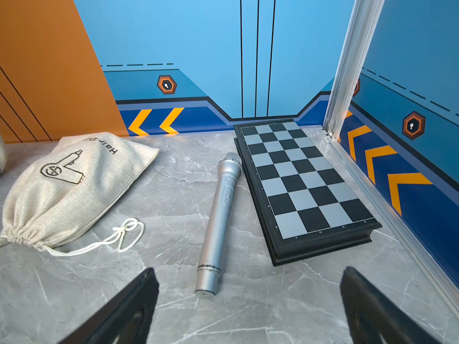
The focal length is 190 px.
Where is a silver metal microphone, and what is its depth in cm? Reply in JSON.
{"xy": [209, 273], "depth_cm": 23.6}
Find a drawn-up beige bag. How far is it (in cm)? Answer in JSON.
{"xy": [66, 190], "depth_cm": 29.0}
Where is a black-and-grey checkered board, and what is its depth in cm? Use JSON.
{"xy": [315, 202], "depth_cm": 30.1}
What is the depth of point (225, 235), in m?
0.273
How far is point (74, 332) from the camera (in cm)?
6.1
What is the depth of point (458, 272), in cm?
28.9
